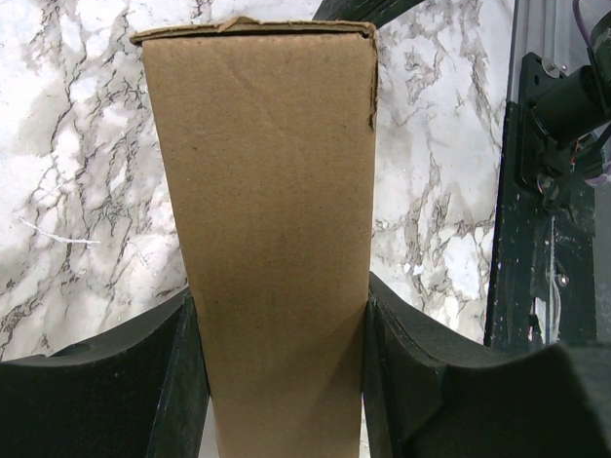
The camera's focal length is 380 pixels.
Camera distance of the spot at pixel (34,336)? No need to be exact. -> 8 inches.
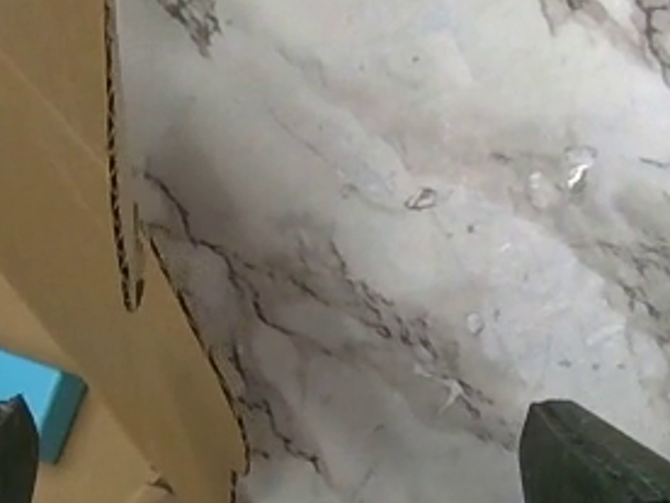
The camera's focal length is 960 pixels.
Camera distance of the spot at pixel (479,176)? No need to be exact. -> 11 inches.
